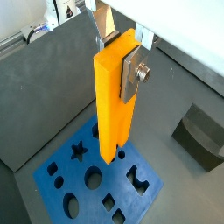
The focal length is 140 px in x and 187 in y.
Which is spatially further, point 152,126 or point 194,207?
point 152,126

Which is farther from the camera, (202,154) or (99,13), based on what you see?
(202,154)

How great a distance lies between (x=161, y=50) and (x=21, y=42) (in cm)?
67.9

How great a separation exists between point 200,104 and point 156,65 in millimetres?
199

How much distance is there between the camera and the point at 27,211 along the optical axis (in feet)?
1.14

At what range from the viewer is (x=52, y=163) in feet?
1.15

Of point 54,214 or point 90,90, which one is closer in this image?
point 54,214

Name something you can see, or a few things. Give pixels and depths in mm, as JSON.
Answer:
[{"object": "blue board", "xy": [52, 179], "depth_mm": 330}, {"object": "small grey fitting", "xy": [142, 72], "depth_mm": 114}]

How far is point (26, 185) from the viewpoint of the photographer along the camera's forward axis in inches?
14.66

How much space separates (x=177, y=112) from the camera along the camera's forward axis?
0.47m

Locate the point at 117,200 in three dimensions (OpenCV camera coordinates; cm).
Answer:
(1.9, 14.9, 30.8)

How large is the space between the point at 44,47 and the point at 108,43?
0.34 m

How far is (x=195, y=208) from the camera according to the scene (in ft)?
1.12

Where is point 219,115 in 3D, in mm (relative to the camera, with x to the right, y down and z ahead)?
(371, 5, 458)

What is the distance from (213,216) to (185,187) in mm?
70

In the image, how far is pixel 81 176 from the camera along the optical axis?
1.092 ft

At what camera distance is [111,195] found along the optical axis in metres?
0.32

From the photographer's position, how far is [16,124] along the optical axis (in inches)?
14.64
